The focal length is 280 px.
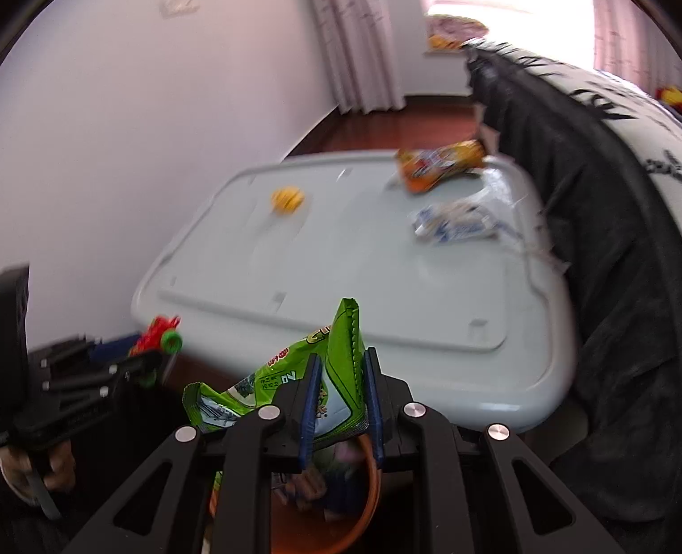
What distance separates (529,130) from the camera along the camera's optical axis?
344mm

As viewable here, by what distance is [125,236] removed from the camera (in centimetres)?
59.0

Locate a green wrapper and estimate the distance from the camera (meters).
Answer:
[335, 368], 0.111 meters

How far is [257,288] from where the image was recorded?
1.149 feet

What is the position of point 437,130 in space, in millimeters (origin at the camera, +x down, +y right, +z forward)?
(-884, 566, 1397)

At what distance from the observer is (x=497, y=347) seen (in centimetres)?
22.3

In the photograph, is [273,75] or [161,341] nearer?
[161,341]

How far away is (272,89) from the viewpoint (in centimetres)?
110.1

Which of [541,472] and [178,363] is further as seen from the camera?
[178,363]

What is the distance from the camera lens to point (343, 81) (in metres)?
1.651

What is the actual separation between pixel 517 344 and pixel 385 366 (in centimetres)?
13.3

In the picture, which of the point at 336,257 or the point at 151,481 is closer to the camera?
the point at 151,481

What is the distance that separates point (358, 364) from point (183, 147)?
0.946m

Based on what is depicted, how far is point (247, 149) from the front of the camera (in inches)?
40.86

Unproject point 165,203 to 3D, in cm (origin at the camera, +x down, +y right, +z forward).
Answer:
(-23.7, -54.9, 71.2)

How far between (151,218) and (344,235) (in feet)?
2.151

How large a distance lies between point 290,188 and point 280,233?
0.452 feet

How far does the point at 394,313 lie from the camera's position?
0.914 ft
